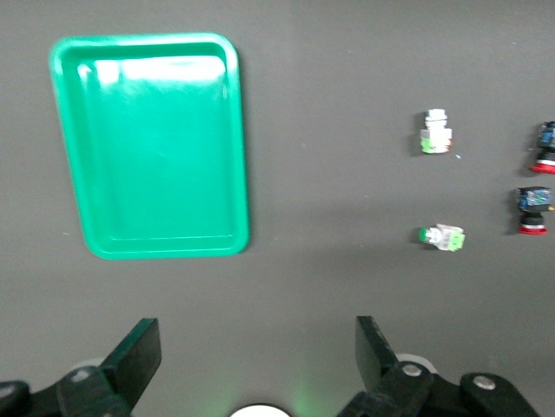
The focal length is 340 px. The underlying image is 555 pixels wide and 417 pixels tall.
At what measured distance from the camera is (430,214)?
0.561 meters

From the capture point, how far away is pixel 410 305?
23.85 inches

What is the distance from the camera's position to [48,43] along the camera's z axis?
1.602 ft

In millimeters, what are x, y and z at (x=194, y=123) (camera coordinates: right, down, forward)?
(-132, -137, 519)

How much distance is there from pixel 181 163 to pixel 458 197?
0.456 m

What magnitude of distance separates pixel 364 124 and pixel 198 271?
370mm

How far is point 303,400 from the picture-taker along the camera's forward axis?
0.660 metres

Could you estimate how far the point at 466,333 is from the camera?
62.2cm

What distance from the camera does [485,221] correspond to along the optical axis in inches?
22.23

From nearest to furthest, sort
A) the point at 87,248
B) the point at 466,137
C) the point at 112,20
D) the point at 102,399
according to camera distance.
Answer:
the point at 102,399
the point at 112,20
the point at 466,137
the point at 87,248

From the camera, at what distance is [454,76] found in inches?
19.83

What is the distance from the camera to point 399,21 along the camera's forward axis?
0.484 meters

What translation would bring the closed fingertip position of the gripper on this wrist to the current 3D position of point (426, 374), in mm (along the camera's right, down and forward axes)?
(55, -12, -61)

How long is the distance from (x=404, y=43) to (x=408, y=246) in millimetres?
320

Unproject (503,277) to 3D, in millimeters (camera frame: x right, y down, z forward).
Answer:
(397, 116, 592)

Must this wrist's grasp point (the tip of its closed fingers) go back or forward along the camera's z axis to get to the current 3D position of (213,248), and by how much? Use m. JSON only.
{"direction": "forward", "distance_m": 0.383}

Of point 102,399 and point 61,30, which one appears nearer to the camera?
point 102,399

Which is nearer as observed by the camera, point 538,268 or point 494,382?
point 494,382

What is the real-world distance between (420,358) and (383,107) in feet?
1.508

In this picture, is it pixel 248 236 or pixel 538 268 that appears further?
pixel 538 268

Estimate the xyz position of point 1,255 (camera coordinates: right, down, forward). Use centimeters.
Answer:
(-48.2, 7.5, 57.6)

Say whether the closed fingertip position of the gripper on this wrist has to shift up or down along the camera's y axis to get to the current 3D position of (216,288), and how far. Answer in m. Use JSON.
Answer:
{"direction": "down", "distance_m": 0.073}

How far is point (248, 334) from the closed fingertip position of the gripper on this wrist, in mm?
485

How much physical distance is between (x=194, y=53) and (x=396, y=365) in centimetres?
50.0

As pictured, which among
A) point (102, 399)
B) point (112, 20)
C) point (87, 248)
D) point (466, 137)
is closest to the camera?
point (102, 399)

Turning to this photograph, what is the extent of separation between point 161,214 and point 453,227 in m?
0.492

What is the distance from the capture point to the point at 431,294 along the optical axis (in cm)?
60.0
